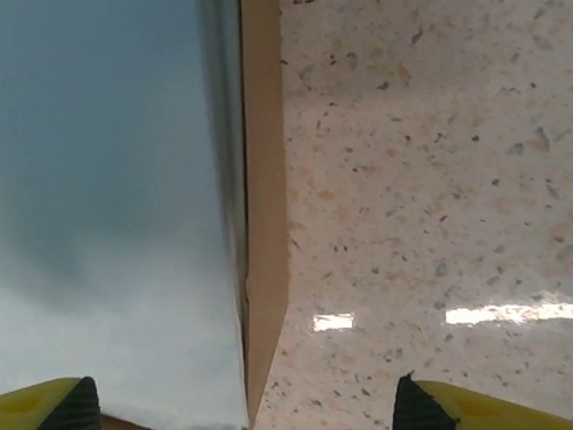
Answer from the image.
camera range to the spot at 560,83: 13 centimeters
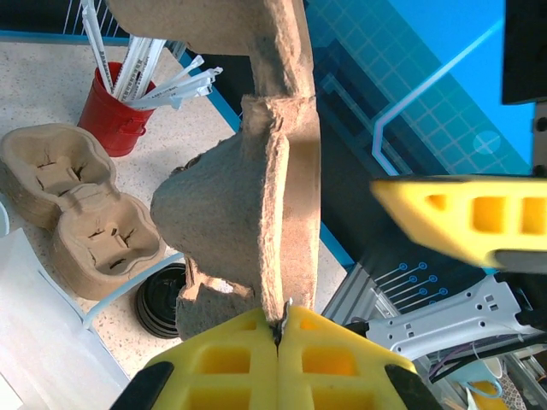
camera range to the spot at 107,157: 42 centimeters
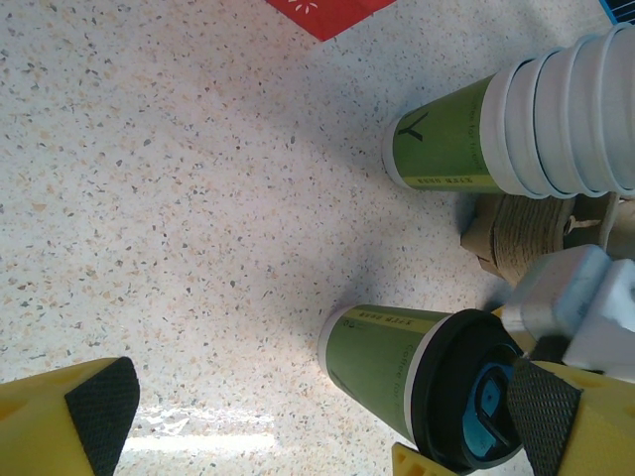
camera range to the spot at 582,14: 52 centimeters
